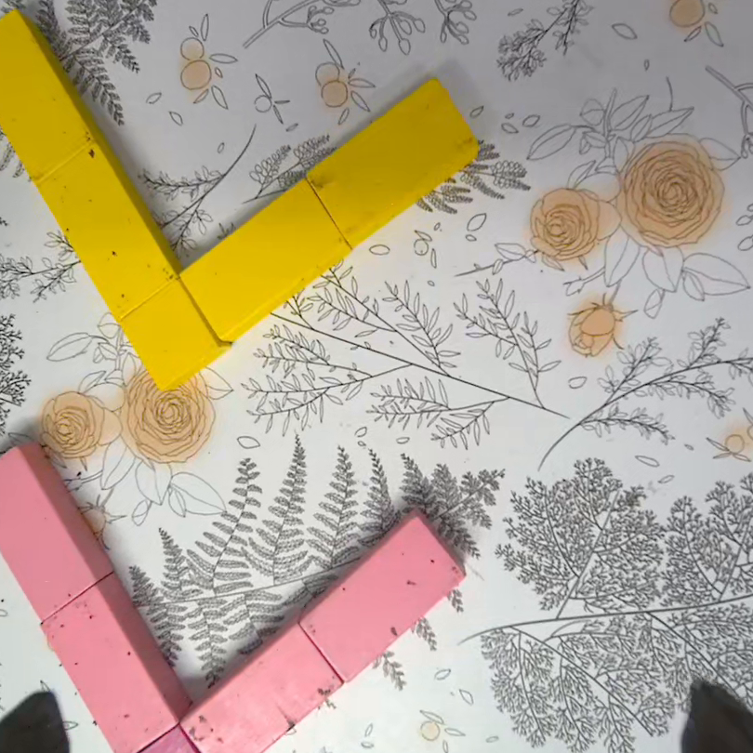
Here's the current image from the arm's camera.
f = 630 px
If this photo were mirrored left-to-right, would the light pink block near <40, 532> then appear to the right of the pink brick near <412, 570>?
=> yes
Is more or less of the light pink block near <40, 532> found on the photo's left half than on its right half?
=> more
